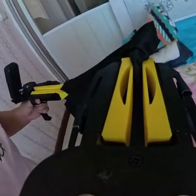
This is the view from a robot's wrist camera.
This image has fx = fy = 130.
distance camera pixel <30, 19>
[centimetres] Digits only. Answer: 133
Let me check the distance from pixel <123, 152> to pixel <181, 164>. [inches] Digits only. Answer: 1
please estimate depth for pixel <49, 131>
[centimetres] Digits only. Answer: 162
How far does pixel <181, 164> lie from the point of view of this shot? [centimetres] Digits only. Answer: 5
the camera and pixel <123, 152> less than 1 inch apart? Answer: no
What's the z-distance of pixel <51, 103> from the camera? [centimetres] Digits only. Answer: 168
